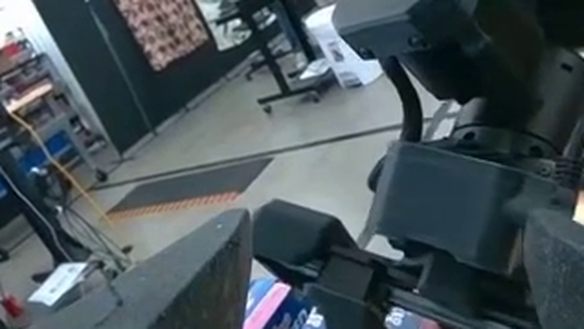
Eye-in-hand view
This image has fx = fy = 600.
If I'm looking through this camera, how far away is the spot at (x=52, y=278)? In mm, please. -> 3472 millimeters
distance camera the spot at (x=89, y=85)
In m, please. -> 5.436 meters
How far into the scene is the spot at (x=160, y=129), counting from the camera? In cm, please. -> 599.7 centimeters
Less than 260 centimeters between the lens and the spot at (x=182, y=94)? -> no
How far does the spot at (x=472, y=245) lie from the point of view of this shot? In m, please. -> 0.192 meters
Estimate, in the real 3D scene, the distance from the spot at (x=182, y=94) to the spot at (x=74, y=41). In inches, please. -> 43.9 inches
